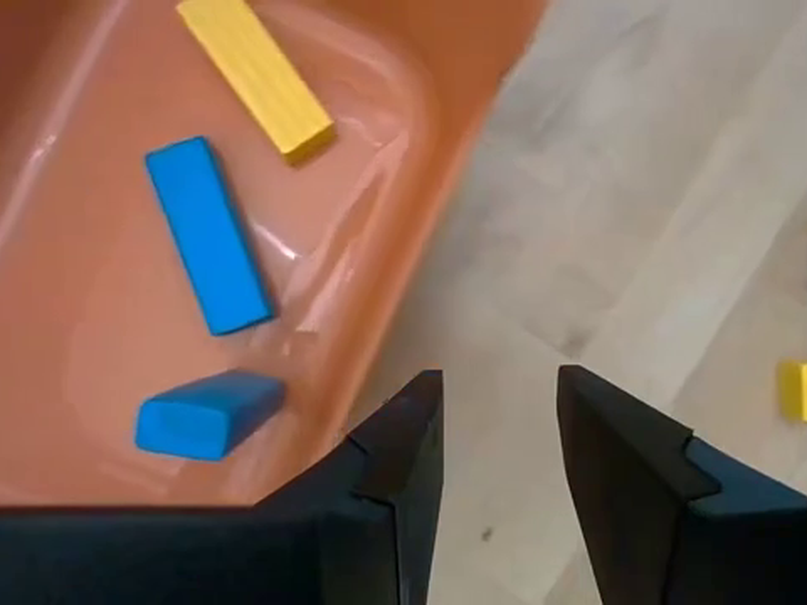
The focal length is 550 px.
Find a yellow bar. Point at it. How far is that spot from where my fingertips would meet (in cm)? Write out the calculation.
Where the fingertips would meet: at (497, 402), depth ≈ 11.0 cm
Yellow bar: at (259, 76), depth ≈ 21.1 cm
Ahead = object depth - fingertip depth = 21.1 - 11.0 = 10.1 cm
Right of the fingertips ≈ -8.3 cm
Down from the fingertips ≈ -10.9 cm
Distance = sqrt(ahead^2 + right^2 + down^2) = sqrt(10.1^2 + (-8.3)^2 + (-10.9)^2) = 17.0 cm
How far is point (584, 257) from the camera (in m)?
0.236
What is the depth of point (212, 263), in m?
0.206
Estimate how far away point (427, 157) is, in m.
0.221
